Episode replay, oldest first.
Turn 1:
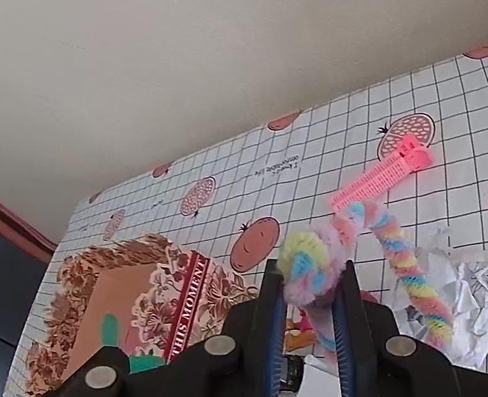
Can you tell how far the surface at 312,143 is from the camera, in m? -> 0.472 m.
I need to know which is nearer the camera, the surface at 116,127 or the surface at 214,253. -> The surface at 214,253.
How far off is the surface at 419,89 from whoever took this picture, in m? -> 0.392 m.
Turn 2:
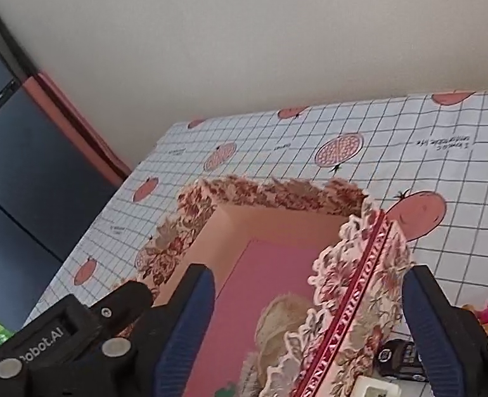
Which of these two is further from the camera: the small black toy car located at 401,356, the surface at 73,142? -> The surface at 73,142.
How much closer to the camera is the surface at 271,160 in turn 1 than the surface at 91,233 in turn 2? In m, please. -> 0.334 m.
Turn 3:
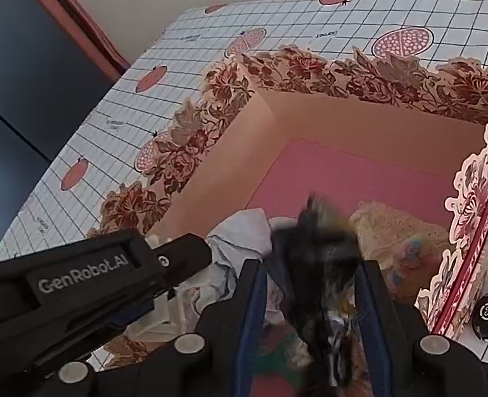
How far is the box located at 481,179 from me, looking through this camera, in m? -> 0.152 m.
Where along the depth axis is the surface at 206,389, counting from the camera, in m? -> 0.074 m.
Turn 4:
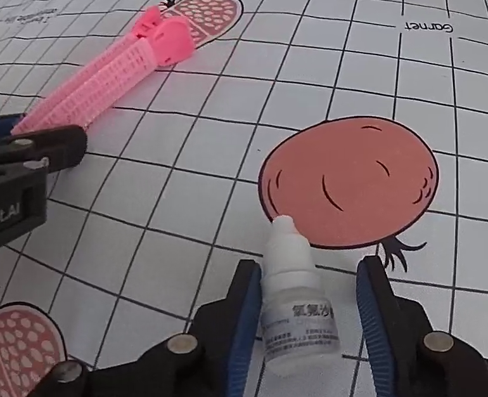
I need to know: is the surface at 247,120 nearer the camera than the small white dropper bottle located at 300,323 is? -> No.
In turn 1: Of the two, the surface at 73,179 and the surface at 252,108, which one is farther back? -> The surface at 73,179.
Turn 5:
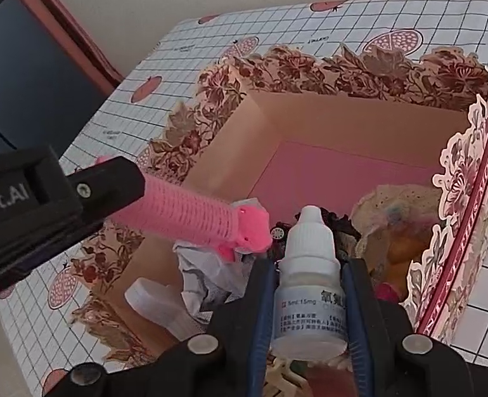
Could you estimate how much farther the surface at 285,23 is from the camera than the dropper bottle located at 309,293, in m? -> 0.435 m.
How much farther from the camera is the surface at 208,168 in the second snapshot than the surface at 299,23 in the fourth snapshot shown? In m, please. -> 0.502 m.
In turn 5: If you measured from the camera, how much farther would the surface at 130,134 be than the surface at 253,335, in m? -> 0.520 m.
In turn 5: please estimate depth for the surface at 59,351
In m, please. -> 0.413 m.
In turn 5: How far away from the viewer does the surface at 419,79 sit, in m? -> 0.215 m.
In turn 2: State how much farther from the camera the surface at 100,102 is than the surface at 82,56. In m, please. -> 0.216 m.
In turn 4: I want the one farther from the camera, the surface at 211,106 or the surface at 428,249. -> The surface at 211,106.
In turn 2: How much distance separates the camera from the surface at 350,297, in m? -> 0.262 m.
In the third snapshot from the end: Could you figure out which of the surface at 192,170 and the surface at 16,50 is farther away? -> The surface at 16,50.
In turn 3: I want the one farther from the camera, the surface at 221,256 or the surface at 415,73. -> The surface at 221,256.
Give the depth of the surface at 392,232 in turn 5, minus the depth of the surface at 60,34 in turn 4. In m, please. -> -0.044 m.
